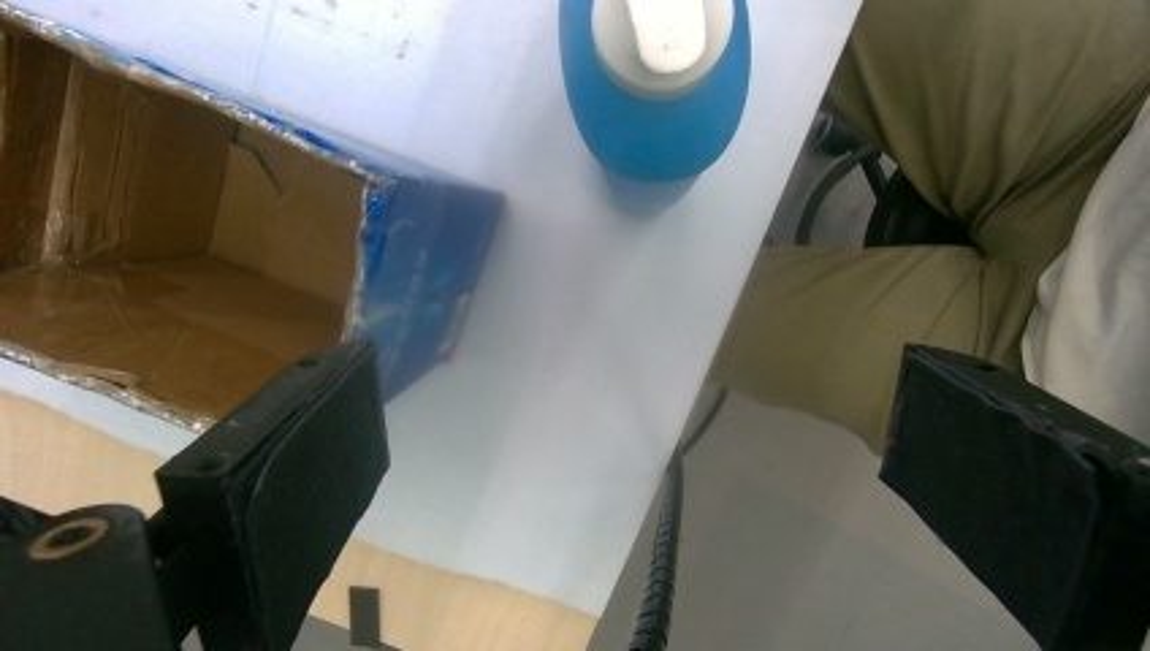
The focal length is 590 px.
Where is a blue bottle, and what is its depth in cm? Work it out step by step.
Pixel: (657, 115)
Opposite edges: (568, 94), (744, 94)
Size in the image = 744 - 568 = 176 px
Real size ≈ 4.8 cm
Depth = focal length * real size / size in the image = 590 * 4.8 / 176 = 16.1 cm
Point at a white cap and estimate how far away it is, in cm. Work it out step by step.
Pixel: (660, 36)
Opposite edges: (598, 50), (722, 50)
Size in the image = 722 - 598 = 124 px
Real size ≈ 2.9 cm
Depth = focal length * real size / size in the image = 590 * 2.9 / 124 = 13.8 cm
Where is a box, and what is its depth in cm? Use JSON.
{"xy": [221, 242], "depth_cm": 34.2}
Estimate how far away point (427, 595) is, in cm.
38.7
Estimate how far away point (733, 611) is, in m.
1.040
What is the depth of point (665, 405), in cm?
34.4
